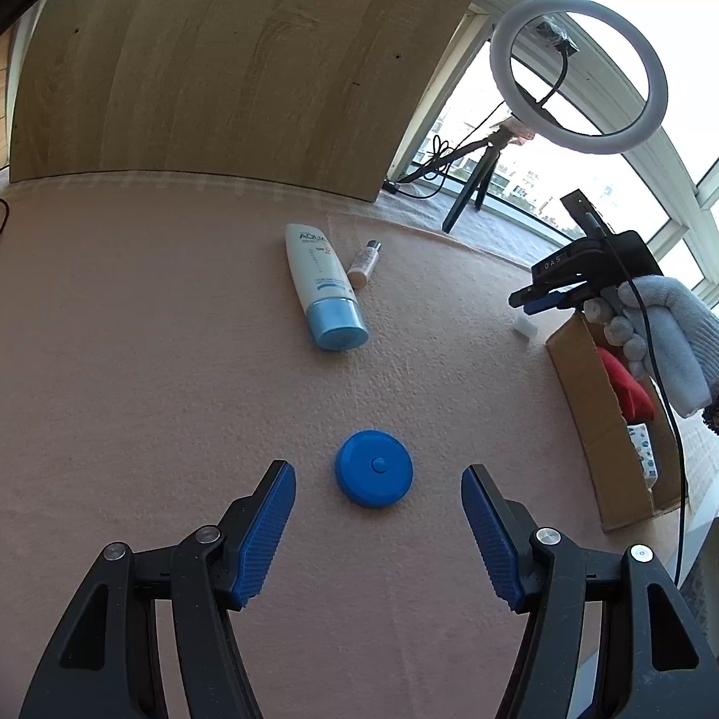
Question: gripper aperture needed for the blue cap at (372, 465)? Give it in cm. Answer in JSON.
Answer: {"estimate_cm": 5.0}

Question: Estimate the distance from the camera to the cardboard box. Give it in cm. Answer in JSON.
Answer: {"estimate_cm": 26.1}

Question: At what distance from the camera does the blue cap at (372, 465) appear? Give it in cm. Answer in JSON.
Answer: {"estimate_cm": 20.6}

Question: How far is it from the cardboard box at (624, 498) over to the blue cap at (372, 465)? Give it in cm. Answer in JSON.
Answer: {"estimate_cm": 26.6}

